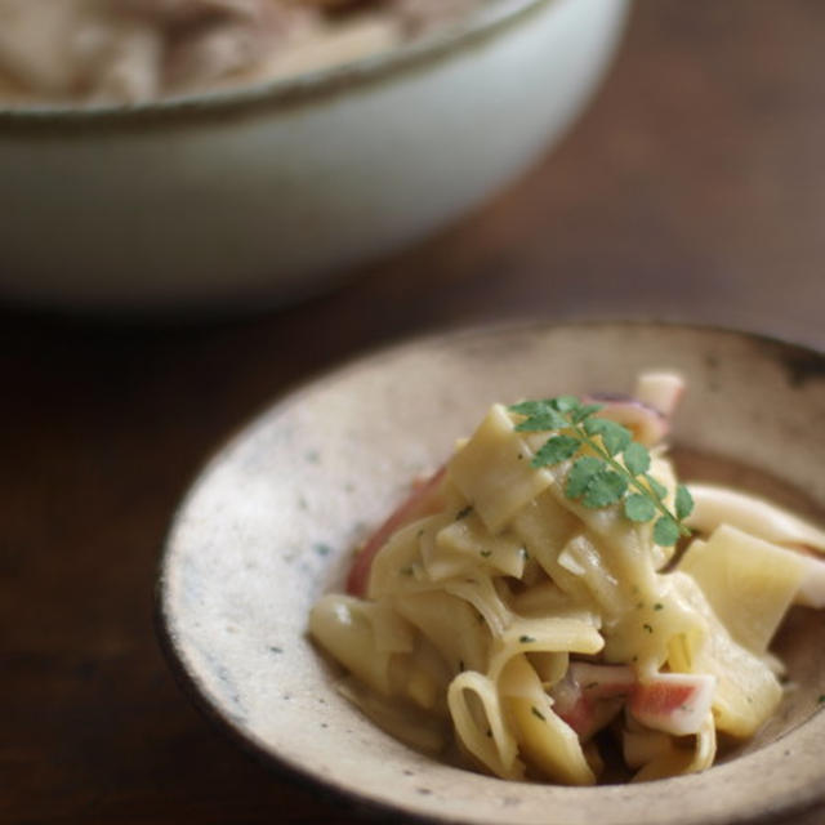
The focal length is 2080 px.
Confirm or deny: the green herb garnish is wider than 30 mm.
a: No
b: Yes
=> a: No
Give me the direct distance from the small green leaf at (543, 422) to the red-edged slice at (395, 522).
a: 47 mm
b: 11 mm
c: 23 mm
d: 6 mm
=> a: 47 mm
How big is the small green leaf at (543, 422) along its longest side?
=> 10 mm
